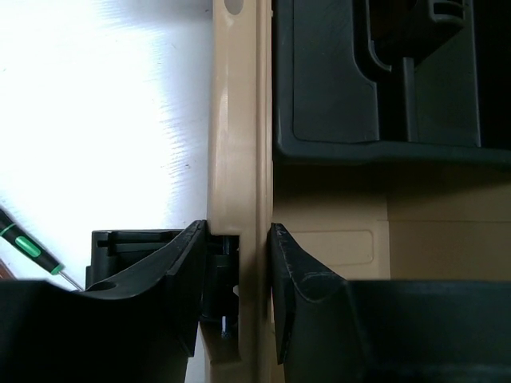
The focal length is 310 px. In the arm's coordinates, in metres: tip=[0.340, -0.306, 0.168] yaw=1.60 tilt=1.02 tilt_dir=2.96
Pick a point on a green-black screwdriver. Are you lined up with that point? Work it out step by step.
Green-black screwdriver: at (25, 243)
Where the gripper would land if lowered straight down: (238, 229)
Offset right in the picture ≈ -0.131 m
Offset up in the picture ≈ -0.012 m
Picture right, in the arm's axes = (cos(yaw), sin(yaw)) = (cos(1.60), sin(1.60)) = (-0.029, 1.000)
Picture up, in the arm's axes = (-sin(yaw), cos(yaw)) = (-1.000, -0.029)
Move = offset right × picture right + offset up × picture up = -0.131 × (-0.029, 1.000) + (-0.012) × (-1.000, -0.029) = (0.016, -0.131) m
Target = tip + move = (0.340, -0.306) + (0.016, -0.131) = (0.356, -0.437) m
Length of the move = √(0.016² + (-0.131)²) = 0.132 m
Lined up (within 0.02 m)? 0.132 ≥ 0.02, so no
